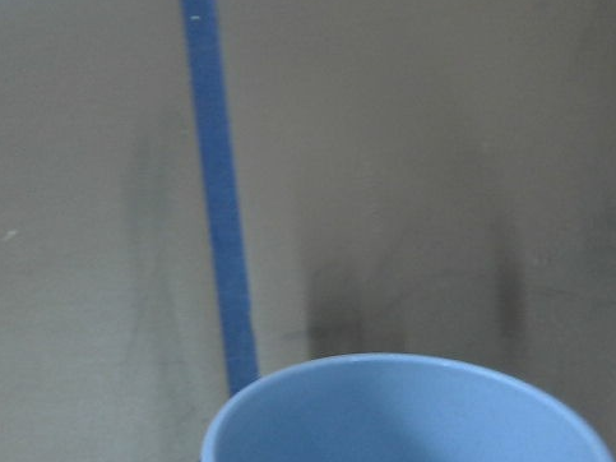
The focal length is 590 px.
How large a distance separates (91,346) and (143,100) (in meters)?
0.077

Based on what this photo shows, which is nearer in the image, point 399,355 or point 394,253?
point 399,355

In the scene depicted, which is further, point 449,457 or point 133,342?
point 133,342

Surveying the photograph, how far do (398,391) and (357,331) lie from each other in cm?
4.2

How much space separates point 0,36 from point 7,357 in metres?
0.098

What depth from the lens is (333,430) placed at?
137mm

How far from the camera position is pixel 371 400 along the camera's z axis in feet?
0.456

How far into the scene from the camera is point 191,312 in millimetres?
184

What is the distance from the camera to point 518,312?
0.175 m

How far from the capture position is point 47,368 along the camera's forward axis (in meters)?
0.190

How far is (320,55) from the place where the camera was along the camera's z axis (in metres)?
0.174

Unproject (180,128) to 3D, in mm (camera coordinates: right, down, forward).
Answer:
(-38, -30, 180)

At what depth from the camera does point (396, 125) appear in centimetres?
17.4

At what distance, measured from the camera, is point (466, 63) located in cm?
17.1

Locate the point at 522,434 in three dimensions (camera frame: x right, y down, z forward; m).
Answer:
(0.050, 0.047, 0.133)

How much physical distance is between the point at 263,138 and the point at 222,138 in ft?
0.040

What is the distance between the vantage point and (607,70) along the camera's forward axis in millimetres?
167

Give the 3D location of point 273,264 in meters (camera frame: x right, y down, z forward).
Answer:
(-0.010, 0.010, 0.180)

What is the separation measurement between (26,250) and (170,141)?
0.057 meters

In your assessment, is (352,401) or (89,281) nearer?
(352,401)
